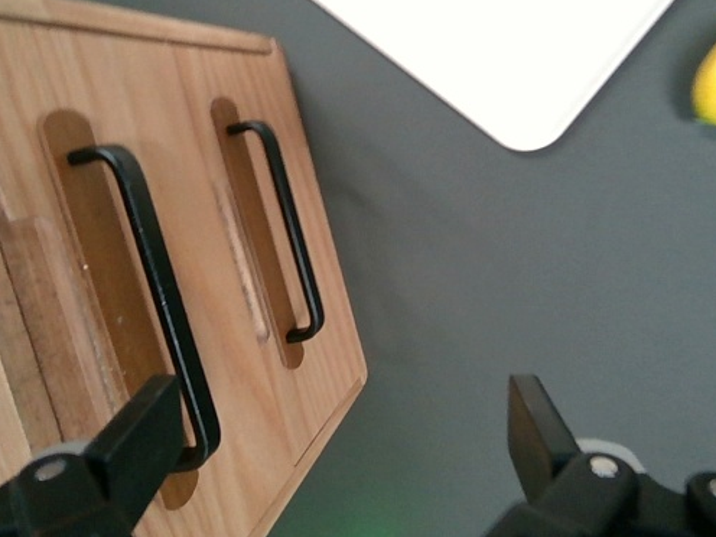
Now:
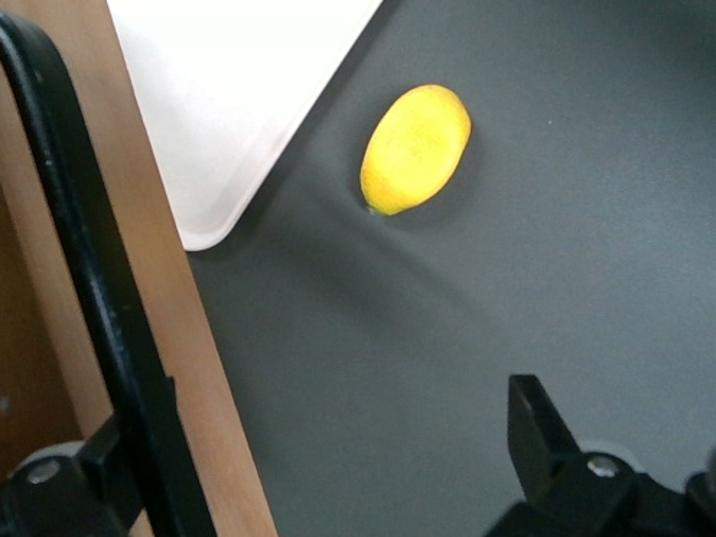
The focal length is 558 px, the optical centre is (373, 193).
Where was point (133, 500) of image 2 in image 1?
on the gripper
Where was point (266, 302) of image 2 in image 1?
[581, 195]
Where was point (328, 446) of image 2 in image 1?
[622, 317]
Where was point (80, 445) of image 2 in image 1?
on the gripper
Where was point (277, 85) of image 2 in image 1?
[615, 9]
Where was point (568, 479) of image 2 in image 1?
on the gripper
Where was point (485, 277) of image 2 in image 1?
out of view
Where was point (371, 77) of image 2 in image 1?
[706, 2]
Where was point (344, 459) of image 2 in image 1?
[635, 329]
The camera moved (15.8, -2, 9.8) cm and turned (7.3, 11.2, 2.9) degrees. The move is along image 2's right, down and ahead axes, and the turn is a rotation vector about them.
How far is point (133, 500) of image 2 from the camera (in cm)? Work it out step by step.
In image 1: it moves with the camera, so can't triangulate
Depth ≈ 11.4 cm
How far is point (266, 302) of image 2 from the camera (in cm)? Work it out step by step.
In image 1: (581, 195)
Lens distortion: small
With the camera's turn undone = (581, 195) rotated by (-7.3, -11.2, -2.9) degrees = (466, 257)
Parallax in x = 466 - 266 = 200 px
Pixels from centre = 466 - 373 = 93 px
Depth = (focal length · move right - pixels from centre · move ahead) / parallax = (558 · 15.8 - 93 · 9.8) / 200 = (8816.4 - 911.4) / 200 = 7905 / 200 = 39.5 cm
